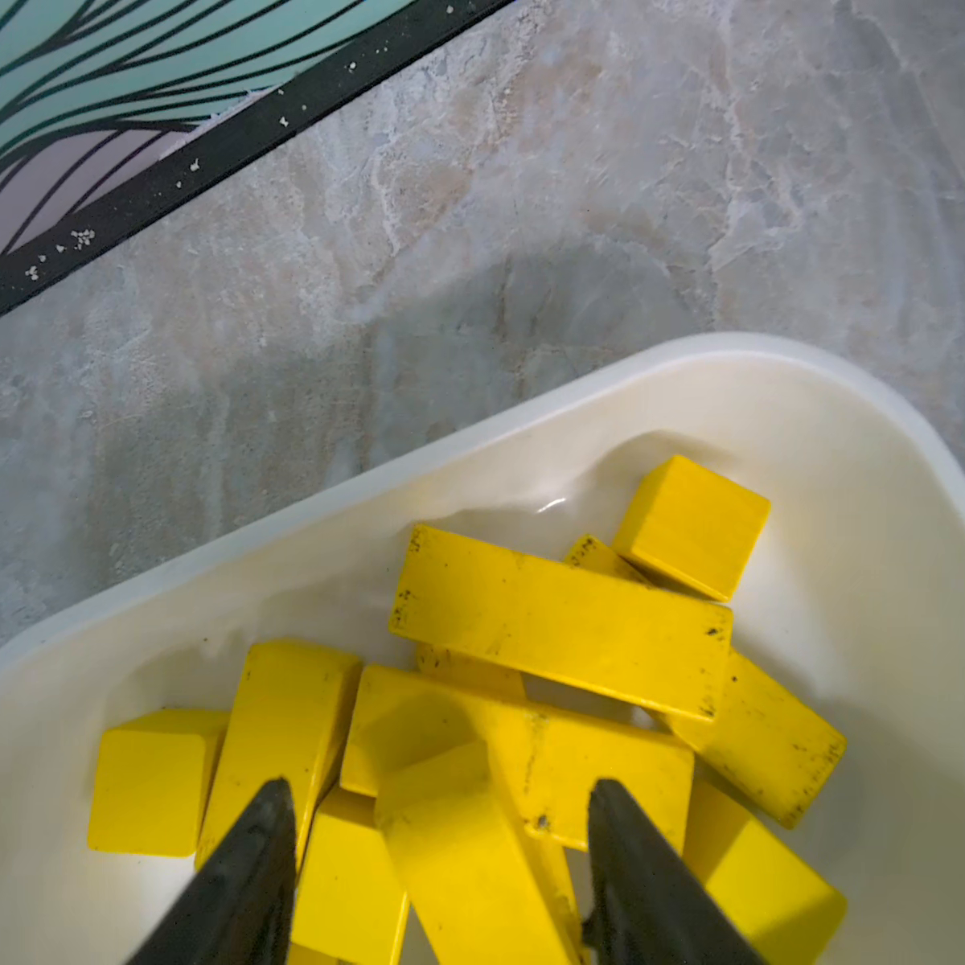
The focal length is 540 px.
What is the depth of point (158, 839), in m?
0.15
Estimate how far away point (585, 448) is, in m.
0.15
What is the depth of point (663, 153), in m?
0.20
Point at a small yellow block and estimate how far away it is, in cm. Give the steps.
Pixel: (157, 755)
Endpoints: (96, 772), (209, 787)
Span in the image = √((209 − 96)² + (787 − 772)²) = 114 px
Physical span ≈ 3.2 cm
Distance from the camera = focal length × physical span / span in the image = 540 × 3.2 / 114 = 15.2 cm
